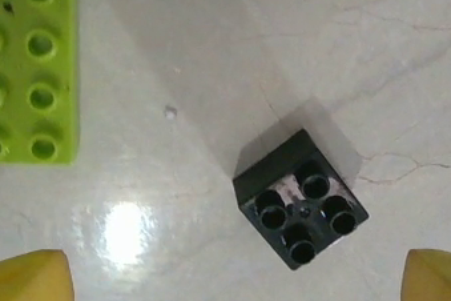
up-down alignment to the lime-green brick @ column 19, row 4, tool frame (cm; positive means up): 2.6
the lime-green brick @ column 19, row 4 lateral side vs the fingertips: left
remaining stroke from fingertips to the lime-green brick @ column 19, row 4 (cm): 7.8
